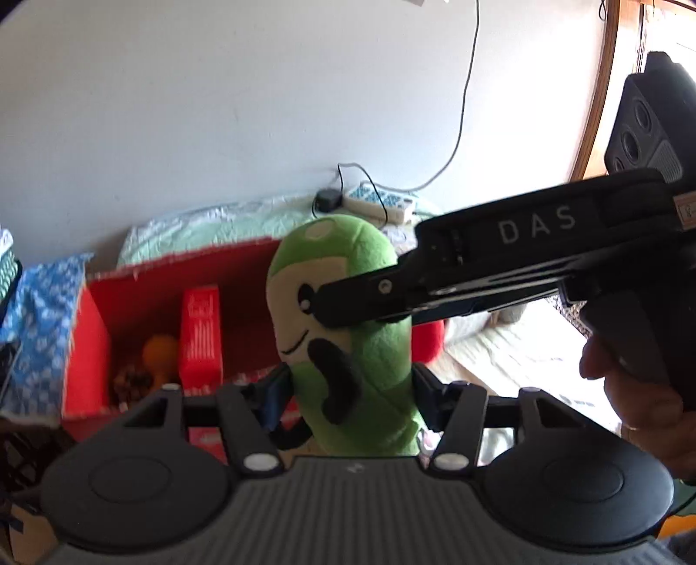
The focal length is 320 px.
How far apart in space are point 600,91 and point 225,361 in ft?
5.418

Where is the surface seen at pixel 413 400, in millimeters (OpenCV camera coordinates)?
(21, 44, 121)

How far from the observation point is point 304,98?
0.617 m

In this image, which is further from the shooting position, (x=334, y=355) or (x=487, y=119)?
(x=487, y=119)

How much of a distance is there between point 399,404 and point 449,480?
0.211ft

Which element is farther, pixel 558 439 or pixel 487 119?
pixel 487 119

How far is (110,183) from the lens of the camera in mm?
521

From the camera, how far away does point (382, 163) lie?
80.6 cm

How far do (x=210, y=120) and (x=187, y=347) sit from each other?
0.518m

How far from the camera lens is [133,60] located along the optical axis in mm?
394

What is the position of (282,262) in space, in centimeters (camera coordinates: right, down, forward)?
(-3.0, -1.1, 12.4)

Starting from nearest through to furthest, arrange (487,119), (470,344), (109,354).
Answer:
(109,354)
(470,344)
(487,119)

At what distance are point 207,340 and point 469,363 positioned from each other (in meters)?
0.328

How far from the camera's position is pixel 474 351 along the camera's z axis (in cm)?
43.5

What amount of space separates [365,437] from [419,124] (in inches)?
33.14

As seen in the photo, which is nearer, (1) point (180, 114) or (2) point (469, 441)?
(2) point (469, 441)

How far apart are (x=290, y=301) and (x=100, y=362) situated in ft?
0.971

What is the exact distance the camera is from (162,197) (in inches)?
23.78

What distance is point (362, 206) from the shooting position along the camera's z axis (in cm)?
72.1

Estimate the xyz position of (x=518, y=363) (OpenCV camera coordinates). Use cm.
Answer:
(23.3, 10.7, 42.4)

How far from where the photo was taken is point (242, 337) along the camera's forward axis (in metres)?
0.401

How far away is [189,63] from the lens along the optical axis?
461 millimetres

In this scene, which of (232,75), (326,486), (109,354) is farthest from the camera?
(232,75)
